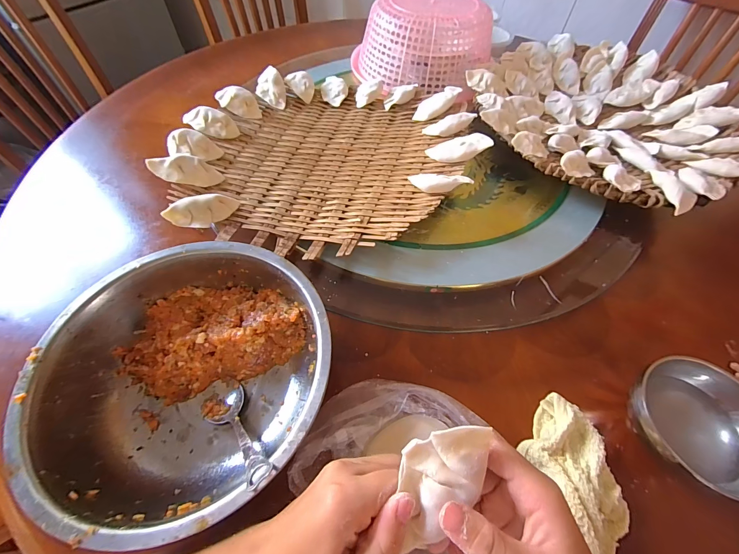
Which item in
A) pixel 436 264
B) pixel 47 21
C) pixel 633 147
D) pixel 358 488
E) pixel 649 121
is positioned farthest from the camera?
pixel 47 21

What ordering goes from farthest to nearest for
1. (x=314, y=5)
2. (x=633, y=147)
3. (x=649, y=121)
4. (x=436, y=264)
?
(x=314, y=5) → (x=649, y=121) → (x=633, y=147) → (x=436, y=264)

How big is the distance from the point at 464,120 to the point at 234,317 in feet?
1.283

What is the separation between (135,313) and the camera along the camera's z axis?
319 millimetres

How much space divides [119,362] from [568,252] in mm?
500

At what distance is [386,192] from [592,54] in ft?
1.669

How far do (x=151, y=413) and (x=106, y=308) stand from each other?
4.28 inches

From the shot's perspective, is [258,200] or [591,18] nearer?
[258,200]

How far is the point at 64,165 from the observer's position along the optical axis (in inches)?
21.14

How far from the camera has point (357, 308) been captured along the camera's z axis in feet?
1.221

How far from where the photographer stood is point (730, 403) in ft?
0.972

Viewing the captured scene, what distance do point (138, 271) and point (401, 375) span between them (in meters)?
0.279

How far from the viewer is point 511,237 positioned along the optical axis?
0.391 m

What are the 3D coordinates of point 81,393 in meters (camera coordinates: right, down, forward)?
(-0.248, 0.100, 0.273)

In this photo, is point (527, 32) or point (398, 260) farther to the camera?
point (527, 32)

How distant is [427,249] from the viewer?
37.6 centimetres

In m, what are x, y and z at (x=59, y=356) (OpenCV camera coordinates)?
(-0.259, 0.067, 0.265)

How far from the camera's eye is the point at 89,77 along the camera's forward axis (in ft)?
3.321

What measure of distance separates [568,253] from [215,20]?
1.277m

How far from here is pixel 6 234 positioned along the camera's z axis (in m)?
0.440

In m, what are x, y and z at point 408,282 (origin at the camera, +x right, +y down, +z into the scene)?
(0.043, 0.006, 0.356)

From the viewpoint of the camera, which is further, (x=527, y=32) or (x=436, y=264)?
(x=527, y=32)

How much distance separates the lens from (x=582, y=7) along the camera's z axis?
0.950 meters
